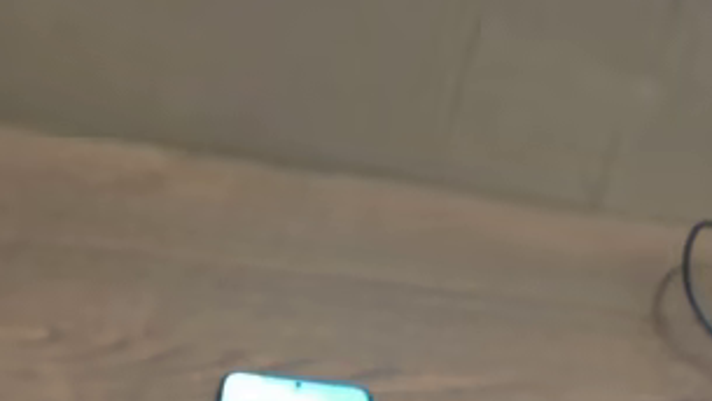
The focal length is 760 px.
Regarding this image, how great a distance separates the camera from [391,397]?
392mm

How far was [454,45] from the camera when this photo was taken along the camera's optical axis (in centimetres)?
60.4

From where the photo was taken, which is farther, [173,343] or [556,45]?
[556,45]

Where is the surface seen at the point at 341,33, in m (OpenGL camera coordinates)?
(-0.011, 0.128, -0.596)

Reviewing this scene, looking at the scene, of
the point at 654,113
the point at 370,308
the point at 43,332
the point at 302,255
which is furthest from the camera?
the point at 654,113

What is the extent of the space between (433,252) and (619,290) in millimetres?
138

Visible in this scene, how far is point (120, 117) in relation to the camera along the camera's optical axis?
0.614 metres

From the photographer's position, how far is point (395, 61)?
60.8 cm

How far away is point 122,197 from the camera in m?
0.528

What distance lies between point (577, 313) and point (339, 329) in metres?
0.171

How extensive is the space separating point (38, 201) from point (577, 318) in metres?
0.366

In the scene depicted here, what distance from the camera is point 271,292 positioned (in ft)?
1.497

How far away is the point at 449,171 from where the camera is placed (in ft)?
2.135

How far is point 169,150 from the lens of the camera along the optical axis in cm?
61.1

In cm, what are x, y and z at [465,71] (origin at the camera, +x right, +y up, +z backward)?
(8.7, 10.2, -61.4)

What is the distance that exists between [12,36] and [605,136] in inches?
18.97

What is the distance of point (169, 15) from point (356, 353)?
0.313 meters

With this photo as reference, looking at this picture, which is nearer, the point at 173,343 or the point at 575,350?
the point at 173,343

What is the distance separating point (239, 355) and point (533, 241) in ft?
0.922

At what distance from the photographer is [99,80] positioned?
60.1cm

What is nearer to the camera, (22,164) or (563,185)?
(22,164)

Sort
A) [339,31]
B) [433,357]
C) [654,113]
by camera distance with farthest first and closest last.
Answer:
[654,113] > [339,31] > [433,357]

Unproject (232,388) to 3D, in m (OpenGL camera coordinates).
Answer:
(-0.060, -0.091, -0.361)
